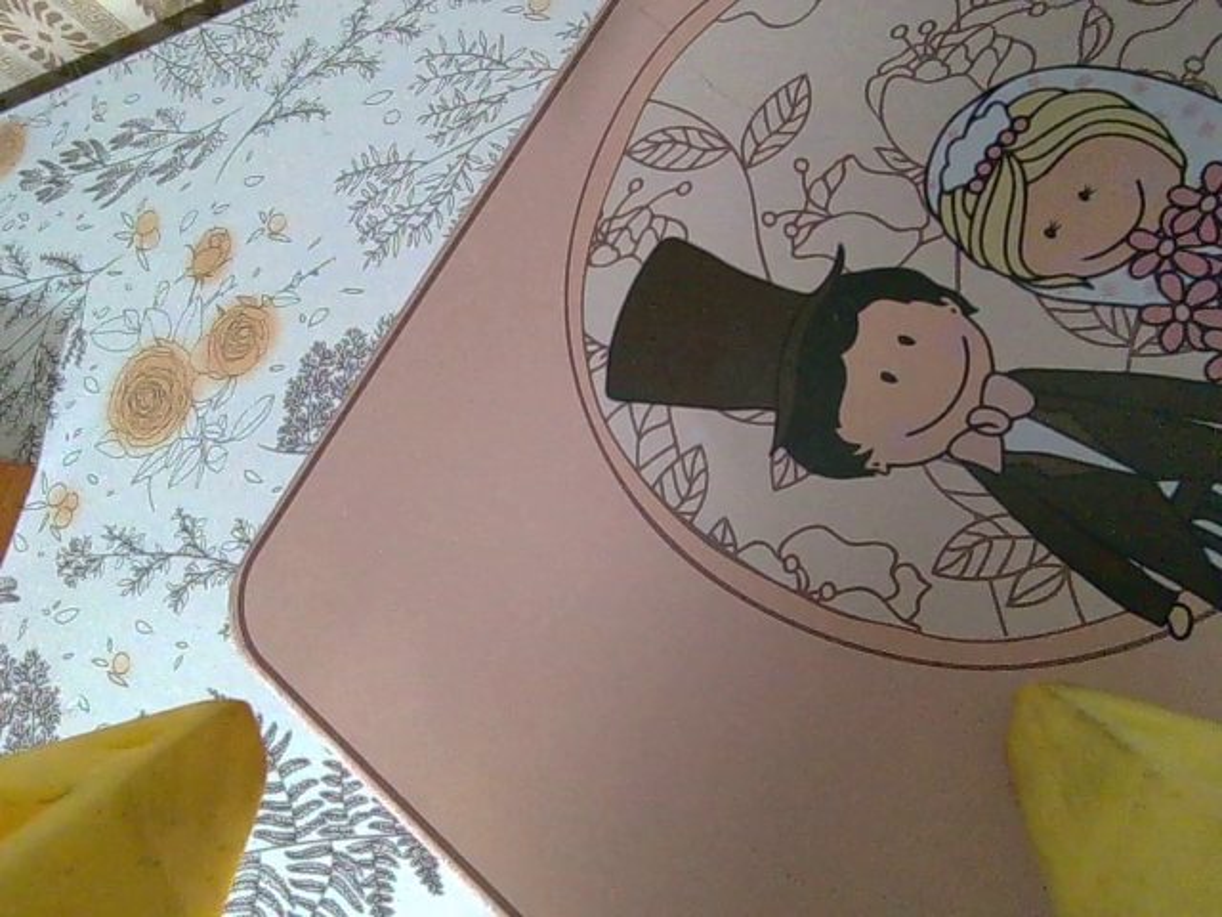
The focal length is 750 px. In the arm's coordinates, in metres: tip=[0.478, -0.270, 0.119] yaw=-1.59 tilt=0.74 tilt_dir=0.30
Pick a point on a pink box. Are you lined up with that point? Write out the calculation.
Pink box: at (575, 633)
Spot straight below the gripper: (658, 720)
Offset right in the image ≈ -0.013 m
Offset up in the image ≈ 0.013 m
Image right, in the arm's axes = (cos(yaw), sin(yaw)) = (cos(-1.59), sin(-1.59)) = (-0.019, -1.000)
Image up, in the arm's axes = (-sin(yaw), cos(yaw)) = (1.000, -0.019)
Move = offset right · image right + offset up · image up = -0.013 · (-0.019, -1.000) + 0.013 · (1.000, -0.019) = (0.013, 0.013) m
Goal = tip + move = (0.478, -0.270) + (0.013, 0.013) = (0.491, -0.257) m
Length of the move = √(0.013² + 0.013²) = 0.018 m
Lined up (within 0.02 m)? 0.018 < 0.02, so yes
